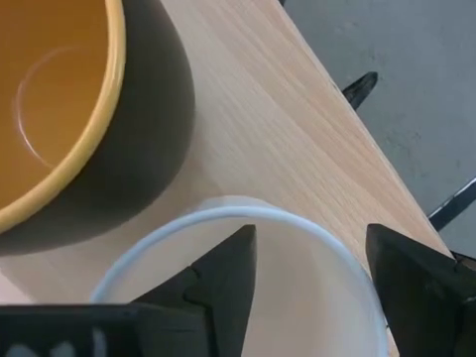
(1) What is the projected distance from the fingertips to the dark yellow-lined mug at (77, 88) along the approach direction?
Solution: 2.8 in.
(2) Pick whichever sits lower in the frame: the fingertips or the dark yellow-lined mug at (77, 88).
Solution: The fingertips.
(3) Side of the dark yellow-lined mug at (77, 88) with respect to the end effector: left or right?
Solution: Left.
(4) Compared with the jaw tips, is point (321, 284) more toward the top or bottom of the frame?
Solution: Bottom.
